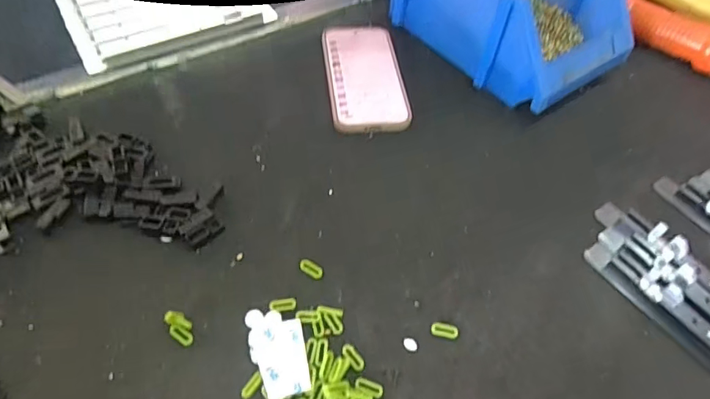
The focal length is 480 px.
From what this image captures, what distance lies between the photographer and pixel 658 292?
1.186 feet

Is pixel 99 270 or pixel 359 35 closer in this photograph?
pixel 99 270

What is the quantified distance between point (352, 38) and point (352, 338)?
34.4 centimetres

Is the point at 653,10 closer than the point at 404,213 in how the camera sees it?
No

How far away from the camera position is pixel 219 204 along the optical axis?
1.322ft

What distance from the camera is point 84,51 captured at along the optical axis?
508 mm

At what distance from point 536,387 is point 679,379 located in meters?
0.106

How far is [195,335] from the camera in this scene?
34.0cm

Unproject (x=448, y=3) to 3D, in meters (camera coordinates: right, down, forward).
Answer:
(0.099, -0.207, 0.501)

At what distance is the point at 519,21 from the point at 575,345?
285 mm

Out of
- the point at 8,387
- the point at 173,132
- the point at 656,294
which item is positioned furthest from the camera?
the point at 173,132

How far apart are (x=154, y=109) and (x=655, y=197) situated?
0.482 m

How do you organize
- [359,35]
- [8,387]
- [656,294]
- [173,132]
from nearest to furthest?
1. [8,387]
2. [656,294]
3. [173,132]
4. [359,35]

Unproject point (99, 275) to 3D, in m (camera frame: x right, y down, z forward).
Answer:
(-0.196, 0.058, 0.366)

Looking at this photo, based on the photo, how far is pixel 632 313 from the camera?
367 millimetres

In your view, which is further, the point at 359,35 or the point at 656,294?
the point at 359,35

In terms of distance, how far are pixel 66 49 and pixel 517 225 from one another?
500 mm

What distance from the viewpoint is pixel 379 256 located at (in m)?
0.389

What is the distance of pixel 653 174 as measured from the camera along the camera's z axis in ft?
1.482

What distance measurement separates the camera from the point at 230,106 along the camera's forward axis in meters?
0.481

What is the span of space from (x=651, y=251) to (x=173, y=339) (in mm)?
374

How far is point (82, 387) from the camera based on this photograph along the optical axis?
314mm

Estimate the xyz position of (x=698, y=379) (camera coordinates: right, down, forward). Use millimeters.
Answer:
(244, 128, 339)
